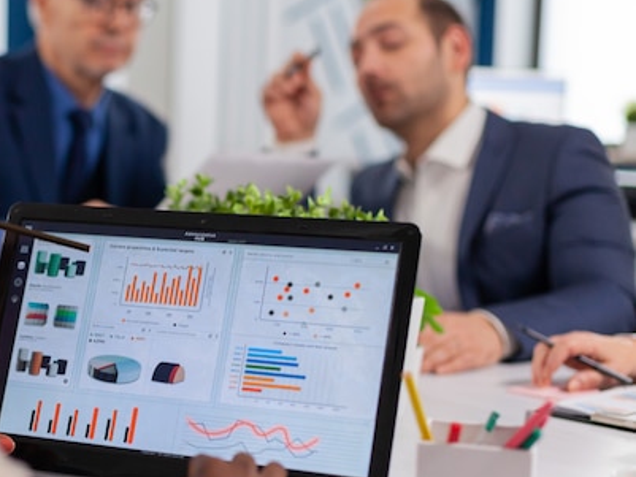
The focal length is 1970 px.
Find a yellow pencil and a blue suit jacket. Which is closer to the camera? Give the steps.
Yellow pencil: at (417, 406), depth ≈ 162.1 cm
Blue suit jacket: at (3, 160), depth ≈ 354.2 cm
Compare the depths: 162.1 < 354.2
Closer to the camera: yellow pencil
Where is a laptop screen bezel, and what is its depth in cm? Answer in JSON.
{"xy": [178, 466], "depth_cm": 172.2}
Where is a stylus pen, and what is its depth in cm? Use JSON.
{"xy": [11, 227], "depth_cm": 177.6}
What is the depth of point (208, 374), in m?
1.750
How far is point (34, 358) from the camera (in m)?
1.814
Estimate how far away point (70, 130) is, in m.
3.687
